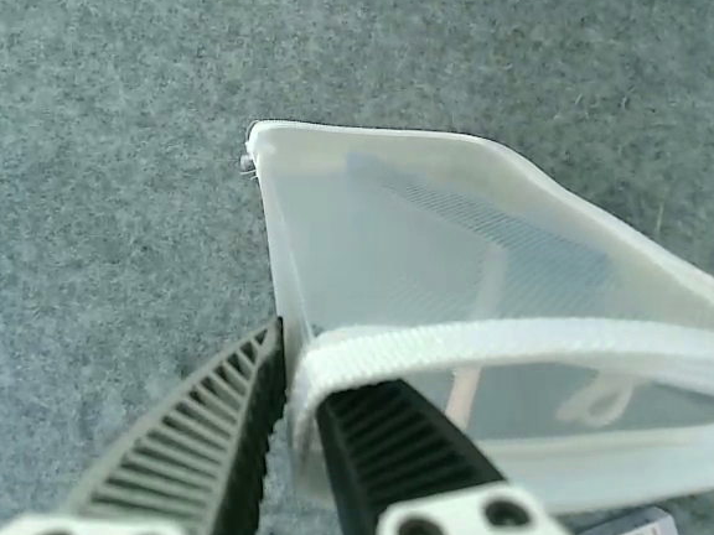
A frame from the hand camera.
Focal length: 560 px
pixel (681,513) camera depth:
29 cm.
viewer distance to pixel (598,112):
30 cm.
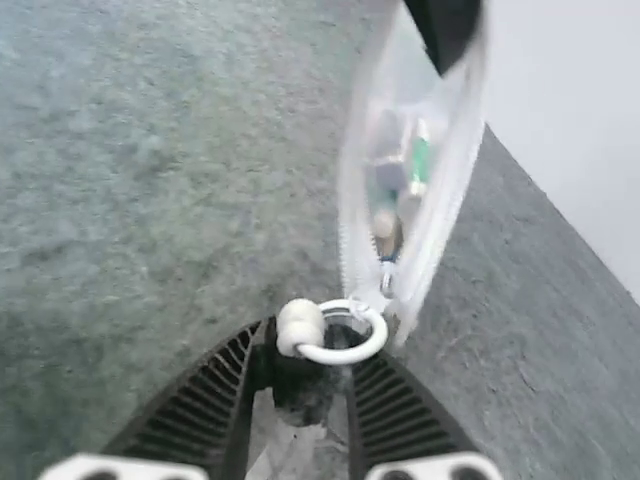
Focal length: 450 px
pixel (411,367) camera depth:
30 cm.
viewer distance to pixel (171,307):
26 cm.
